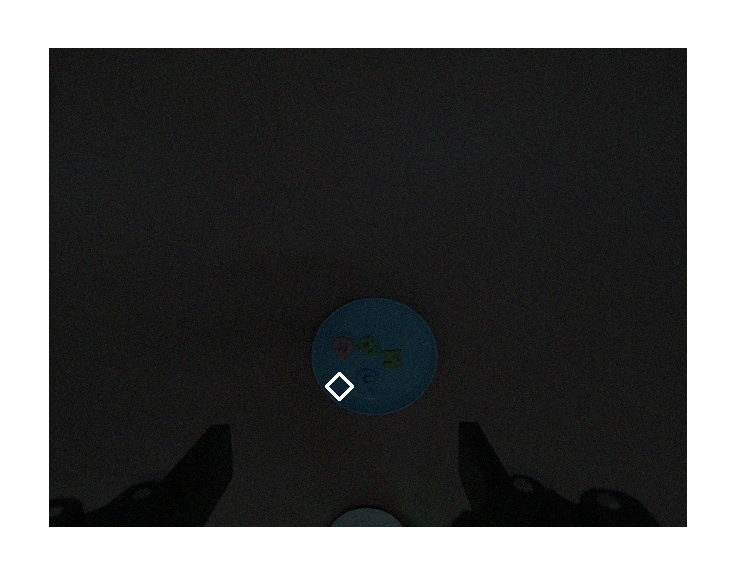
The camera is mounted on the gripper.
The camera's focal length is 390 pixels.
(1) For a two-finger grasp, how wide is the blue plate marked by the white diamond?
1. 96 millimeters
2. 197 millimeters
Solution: 2
